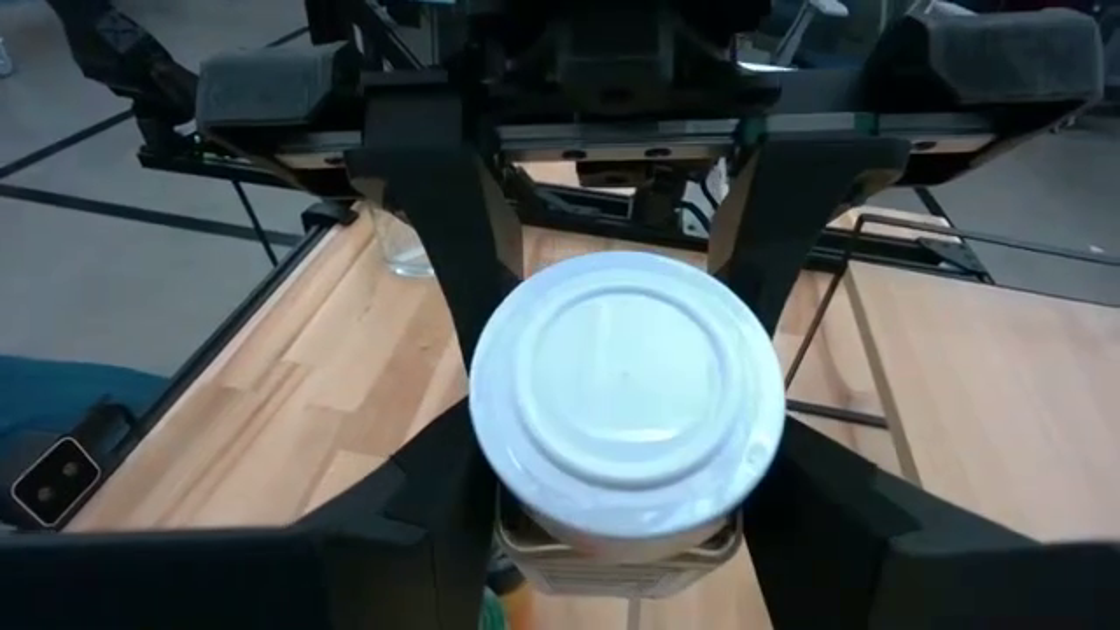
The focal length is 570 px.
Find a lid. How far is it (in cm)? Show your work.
Location: (627, 392)
Edges: (471, 395), (783, 395)
Apparent size = 783 - 471 = 312 px
Actual size ≈ 4.4 cm
Depth = focal length * actual size / apparent size = 570 * 4.4 / 312 = 8.0 cm
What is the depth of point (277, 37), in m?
3.352
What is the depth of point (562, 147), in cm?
13.4
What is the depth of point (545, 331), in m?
0.085
